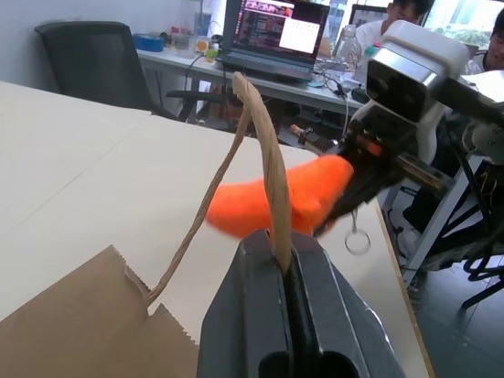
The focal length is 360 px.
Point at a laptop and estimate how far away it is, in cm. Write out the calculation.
Position in the image: (274, 39)
Opposite edges: (225, 26), (319, 44)
Size in pixels = √((319 - 225)² + (44 - 26)²) = 96 px
Actual size ≈ 29.7 cm
Depth = focal length × actual size / size in pixels = 360 × 29.7 / 96 = 111.4 cm
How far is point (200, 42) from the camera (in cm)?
120.2
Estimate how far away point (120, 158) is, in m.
0.562
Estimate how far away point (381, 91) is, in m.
0.221
